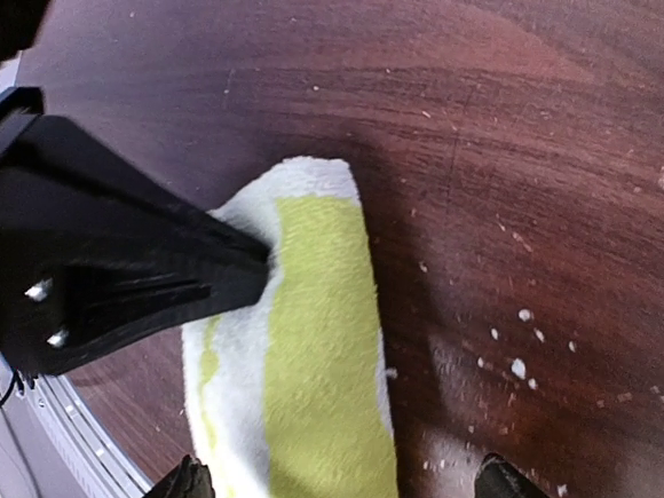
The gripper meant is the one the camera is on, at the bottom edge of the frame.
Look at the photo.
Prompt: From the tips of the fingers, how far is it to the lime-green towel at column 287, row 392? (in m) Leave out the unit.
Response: 0.03

